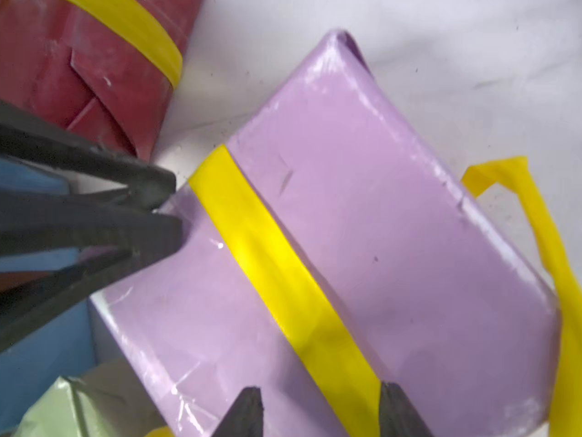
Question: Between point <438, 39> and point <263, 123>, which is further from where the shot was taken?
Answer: Point <438, 39>

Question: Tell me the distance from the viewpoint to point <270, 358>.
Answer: Approx. 10.5 cm

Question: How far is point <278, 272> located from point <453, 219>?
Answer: Approx. 6.0 cm

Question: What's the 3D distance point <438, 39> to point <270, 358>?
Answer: Approx. 18.4 cm

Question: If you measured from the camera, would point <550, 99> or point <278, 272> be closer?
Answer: Point <278, 272>

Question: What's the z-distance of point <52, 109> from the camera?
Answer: Approx. 14.8 cm

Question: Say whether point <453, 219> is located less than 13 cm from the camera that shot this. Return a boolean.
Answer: True

